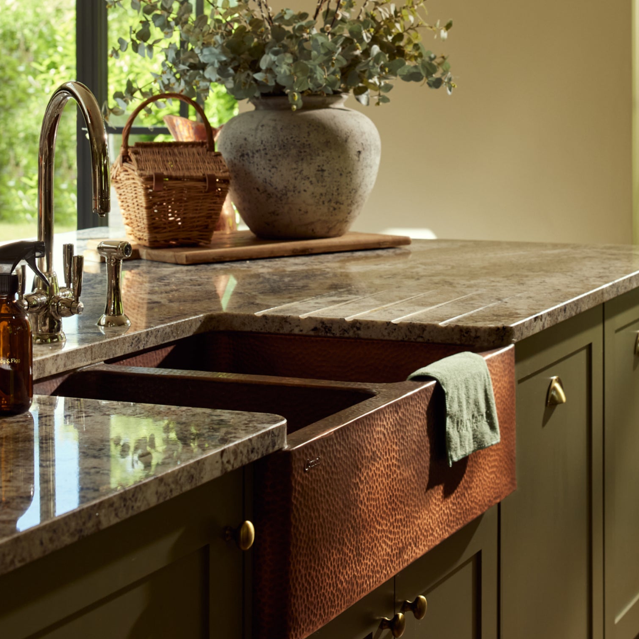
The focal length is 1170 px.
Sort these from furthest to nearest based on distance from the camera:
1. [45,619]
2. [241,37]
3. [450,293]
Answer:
[241,37] > [450,293] > [45,619]

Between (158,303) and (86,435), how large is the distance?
2.70 ft

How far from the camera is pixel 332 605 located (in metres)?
1.25

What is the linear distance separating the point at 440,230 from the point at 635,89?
29.8 inches

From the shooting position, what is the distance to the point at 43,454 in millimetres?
1032

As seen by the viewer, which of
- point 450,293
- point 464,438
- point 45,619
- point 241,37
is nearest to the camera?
point 45,619

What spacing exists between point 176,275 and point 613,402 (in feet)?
2.96

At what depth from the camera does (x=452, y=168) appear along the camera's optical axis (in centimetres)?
385

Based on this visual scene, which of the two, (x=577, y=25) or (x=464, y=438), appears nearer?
(x=464, y=438)

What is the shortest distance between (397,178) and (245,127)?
53.6 inches

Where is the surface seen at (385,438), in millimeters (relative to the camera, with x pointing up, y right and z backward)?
(-137, 76, -1349)

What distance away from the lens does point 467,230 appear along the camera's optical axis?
3865mm

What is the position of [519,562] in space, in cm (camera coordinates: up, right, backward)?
(-39, 32, -188)

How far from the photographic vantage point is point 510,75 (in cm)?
373

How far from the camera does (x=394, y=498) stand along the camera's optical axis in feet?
4.53

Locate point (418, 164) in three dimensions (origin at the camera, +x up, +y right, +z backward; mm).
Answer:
(511, 326, -3884)

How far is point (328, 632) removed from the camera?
4.39ft

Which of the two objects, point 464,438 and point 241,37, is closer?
point 464,438

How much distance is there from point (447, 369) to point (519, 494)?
451mm

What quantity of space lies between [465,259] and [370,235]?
329mm

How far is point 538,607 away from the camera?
197 cm

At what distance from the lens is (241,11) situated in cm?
259

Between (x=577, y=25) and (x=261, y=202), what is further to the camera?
(x=577, y=25)
